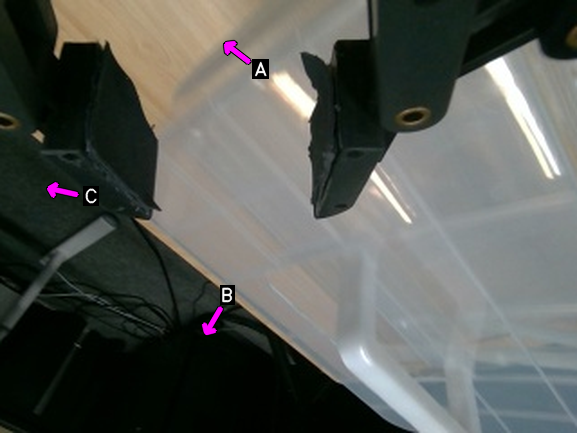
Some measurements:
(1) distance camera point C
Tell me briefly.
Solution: Close to 1.36 m.
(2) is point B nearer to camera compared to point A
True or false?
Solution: False
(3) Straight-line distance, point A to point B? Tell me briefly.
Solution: 1.52 m or so.
